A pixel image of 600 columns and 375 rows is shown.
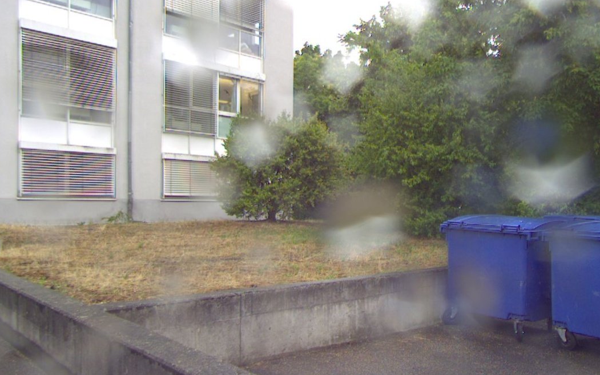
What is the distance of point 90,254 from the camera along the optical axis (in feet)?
25.4

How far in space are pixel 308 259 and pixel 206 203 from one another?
12648mm

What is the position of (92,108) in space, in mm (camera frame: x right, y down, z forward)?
(-6649, -2431, 18335)

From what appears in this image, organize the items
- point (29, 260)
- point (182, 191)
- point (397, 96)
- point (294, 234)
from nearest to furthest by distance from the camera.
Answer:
1. point (29, 260)
2. point (294, 234)
3. point (397, 96)
4. point (182, 191)

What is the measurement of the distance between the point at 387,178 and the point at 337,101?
21.2 m

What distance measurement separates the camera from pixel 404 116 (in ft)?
40.8

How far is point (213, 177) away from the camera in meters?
17.1

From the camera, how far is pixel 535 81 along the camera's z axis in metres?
10.6

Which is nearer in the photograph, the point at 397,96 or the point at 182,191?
the point at 397,96

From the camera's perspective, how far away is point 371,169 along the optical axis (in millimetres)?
12547

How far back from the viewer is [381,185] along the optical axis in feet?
41.2

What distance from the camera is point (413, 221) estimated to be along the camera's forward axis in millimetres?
11543

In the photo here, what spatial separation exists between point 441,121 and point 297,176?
5.62 metres

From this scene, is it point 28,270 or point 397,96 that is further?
point 397,96

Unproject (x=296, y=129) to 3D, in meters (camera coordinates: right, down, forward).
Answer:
(-0.09, -1.54, 15.71)

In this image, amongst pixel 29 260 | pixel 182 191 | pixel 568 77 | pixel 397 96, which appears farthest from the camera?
pixel 182 191

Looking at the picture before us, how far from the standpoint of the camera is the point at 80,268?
637 cm

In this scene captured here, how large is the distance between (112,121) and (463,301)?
13.5m

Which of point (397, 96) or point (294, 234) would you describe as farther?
point (397, 96)

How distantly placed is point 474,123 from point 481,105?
0.46 metres

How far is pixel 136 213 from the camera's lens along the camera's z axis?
700 inches

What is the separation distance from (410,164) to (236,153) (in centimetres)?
599

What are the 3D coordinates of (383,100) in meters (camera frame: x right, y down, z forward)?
(1.87, -1.87, 12.56)
